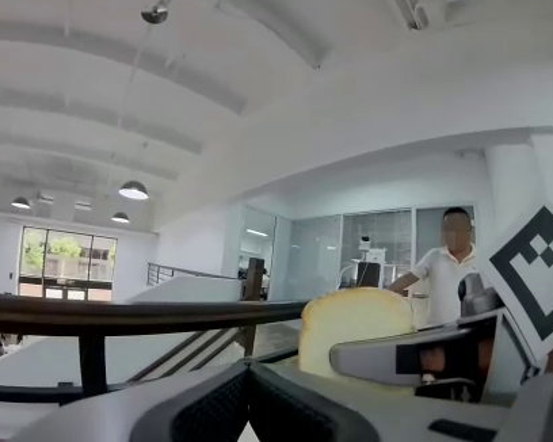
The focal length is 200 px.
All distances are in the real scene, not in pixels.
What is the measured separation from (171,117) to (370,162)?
3.18 m

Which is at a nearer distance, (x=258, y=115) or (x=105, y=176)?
(x=258, y=115)

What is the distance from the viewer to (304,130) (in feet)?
7.26

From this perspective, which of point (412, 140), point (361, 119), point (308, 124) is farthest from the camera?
point (308, 124)

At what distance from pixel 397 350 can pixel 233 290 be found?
229.9cm

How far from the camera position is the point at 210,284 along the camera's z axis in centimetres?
201.9

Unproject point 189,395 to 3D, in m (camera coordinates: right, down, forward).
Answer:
(-0.032, 0.064, 0.054)

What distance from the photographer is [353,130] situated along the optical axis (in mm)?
1793

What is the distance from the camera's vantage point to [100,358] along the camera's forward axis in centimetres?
27.1

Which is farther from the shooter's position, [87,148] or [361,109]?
[87,148]

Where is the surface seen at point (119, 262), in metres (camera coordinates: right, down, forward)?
(-4.495, 1.021, 4.783)

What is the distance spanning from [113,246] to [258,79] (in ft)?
18.51

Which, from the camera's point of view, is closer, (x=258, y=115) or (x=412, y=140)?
(x=412, y=140)

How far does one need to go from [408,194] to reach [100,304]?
365.2 centimetres

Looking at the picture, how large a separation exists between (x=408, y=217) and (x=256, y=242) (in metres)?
2.63

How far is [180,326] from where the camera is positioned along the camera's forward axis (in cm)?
41.5

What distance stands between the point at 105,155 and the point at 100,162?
174mm

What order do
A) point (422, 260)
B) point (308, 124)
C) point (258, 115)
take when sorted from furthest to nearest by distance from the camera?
1. point (258, 115)
2. point (308, 124)
3. point (422, 260)

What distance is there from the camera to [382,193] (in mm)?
3240

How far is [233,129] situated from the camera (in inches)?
133.01

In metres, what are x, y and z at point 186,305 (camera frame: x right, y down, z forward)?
(-0.223, 0.206, 0.442)

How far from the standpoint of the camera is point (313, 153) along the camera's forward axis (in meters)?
2.04

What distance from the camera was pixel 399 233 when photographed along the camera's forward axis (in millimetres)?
3060
